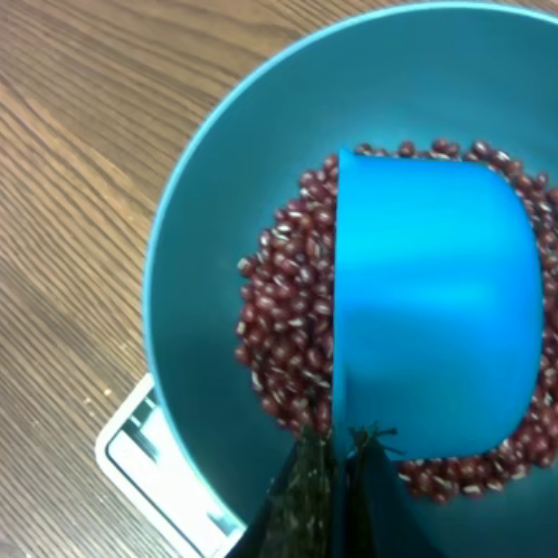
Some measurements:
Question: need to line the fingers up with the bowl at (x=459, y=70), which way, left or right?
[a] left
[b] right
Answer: [b] right

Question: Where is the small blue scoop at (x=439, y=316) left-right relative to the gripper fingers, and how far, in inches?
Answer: 0.7in right

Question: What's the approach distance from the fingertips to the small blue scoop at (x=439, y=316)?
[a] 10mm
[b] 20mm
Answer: [b] 20mm

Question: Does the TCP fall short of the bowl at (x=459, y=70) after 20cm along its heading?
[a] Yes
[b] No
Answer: [b] No

